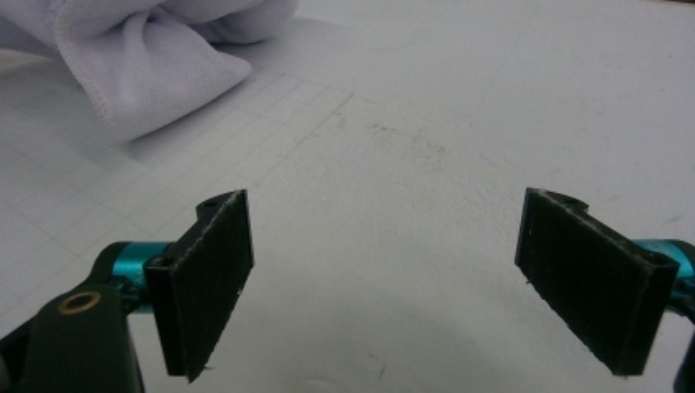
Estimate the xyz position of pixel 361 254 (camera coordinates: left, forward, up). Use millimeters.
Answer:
(-6, 145, -23)

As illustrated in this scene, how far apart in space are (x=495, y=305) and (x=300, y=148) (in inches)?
4.80

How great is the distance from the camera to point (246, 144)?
19.8 cm

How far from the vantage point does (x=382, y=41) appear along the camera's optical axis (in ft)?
0.923

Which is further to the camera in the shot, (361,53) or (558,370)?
(361,53)

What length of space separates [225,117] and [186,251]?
168 millimetres

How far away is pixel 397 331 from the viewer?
0.402 feet

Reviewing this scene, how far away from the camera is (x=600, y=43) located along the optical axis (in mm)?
266

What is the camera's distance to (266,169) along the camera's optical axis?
0.183 metres

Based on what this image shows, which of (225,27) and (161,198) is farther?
(225,27)

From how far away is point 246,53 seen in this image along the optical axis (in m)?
0.278

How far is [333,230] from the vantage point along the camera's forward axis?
0.154 metres

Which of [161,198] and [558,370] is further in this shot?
[161,198]

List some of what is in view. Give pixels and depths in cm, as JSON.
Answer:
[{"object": "towel", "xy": [148, 56], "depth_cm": 19.2}]

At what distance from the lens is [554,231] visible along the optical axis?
0.085 m

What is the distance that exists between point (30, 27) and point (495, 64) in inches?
10.67

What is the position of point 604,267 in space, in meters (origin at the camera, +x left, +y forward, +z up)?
(-0.051, 0.070, -0.014)

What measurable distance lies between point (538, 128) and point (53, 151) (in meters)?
0.276
